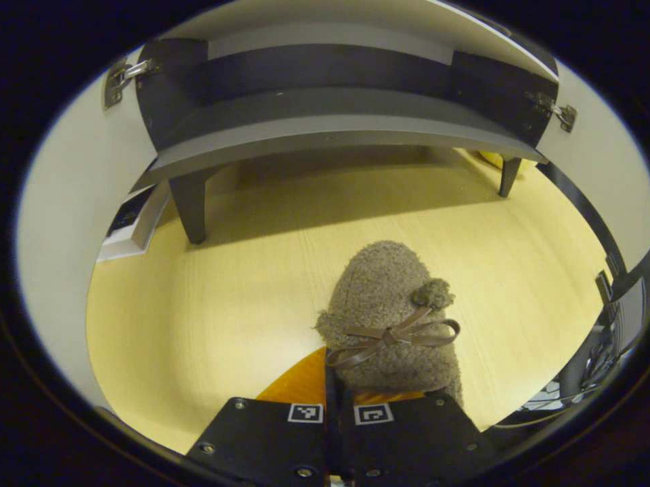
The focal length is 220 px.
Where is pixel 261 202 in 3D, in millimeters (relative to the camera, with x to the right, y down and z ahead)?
(-77, -56, 246)

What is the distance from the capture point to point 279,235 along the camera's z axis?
21.1cm

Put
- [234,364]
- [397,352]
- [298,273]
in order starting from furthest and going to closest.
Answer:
[298,273], [234,364], [397,352]

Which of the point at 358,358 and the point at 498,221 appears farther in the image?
the point at 498,221

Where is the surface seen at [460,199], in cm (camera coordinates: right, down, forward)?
(19.0, -7.2, 25.5)

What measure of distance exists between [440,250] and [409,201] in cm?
8.5

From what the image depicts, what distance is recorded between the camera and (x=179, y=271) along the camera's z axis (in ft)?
0.609

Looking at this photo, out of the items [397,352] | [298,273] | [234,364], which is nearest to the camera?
[397,352]

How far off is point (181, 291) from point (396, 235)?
0.225 m

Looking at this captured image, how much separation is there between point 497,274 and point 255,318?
0.247 metres

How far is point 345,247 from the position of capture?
200mm

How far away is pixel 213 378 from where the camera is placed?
0.122m

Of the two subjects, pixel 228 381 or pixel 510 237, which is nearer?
pixel 228 381

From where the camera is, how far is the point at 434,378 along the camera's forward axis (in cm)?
7.7

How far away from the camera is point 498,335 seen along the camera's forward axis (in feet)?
0.447

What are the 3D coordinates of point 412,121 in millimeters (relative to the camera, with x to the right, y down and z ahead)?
(70, -115, 141)

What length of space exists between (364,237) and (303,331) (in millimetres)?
116

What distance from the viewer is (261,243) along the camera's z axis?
20.4cm

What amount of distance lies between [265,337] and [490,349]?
199mm

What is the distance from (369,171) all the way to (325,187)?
0.257ft

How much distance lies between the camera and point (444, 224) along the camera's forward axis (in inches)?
8.75

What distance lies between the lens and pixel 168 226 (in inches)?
9.06

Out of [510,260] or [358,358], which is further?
[510,260]
